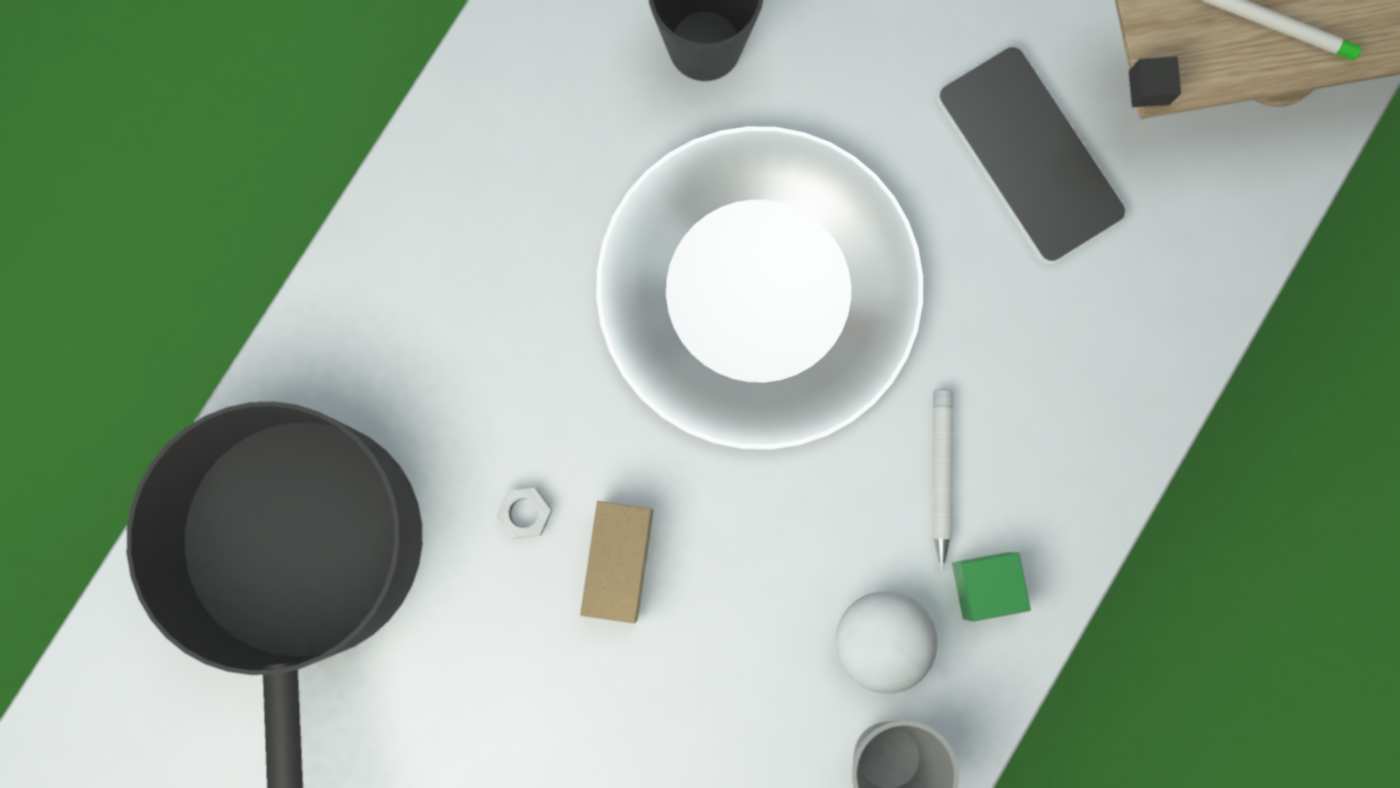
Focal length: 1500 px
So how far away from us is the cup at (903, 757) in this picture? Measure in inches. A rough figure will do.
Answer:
40
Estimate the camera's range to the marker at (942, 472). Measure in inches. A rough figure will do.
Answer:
40
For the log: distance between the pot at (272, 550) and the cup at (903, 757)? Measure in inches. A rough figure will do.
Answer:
18
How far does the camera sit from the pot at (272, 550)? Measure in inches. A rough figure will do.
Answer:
40
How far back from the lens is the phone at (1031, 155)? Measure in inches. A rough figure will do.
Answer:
41
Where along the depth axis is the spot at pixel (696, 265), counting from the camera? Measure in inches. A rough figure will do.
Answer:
41
